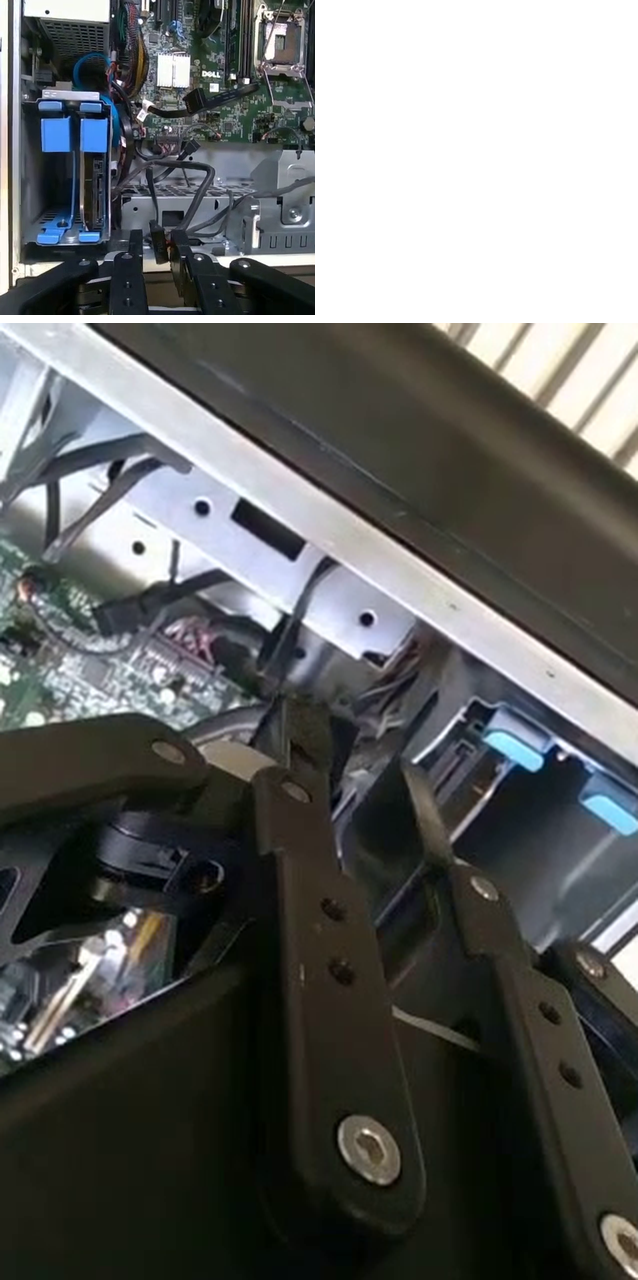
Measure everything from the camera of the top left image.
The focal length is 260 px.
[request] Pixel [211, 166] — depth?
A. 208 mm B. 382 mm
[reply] B
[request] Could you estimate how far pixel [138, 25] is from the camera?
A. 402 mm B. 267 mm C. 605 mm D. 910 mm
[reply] B
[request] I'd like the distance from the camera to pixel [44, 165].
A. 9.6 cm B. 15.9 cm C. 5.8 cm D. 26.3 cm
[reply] D
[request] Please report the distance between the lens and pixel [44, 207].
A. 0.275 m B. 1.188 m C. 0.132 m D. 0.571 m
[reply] A
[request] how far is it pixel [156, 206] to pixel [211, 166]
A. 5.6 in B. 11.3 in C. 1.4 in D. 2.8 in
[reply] A
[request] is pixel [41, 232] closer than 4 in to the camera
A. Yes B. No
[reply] B
